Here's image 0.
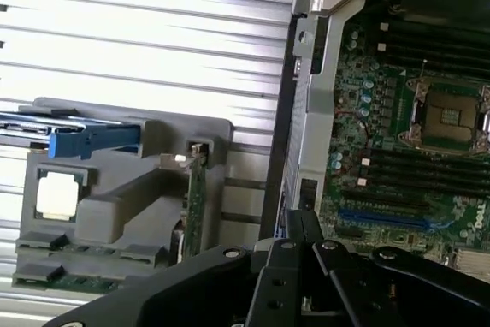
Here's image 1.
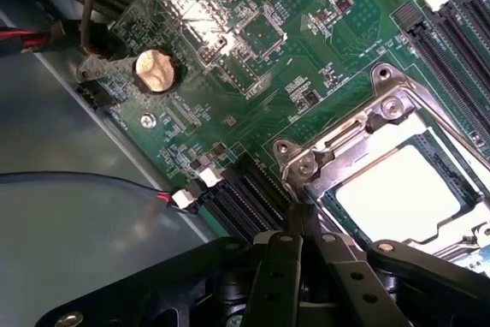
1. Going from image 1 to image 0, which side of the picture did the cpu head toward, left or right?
left
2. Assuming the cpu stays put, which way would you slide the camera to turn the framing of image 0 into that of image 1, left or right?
left
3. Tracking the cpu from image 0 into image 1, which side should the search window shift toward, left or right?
right
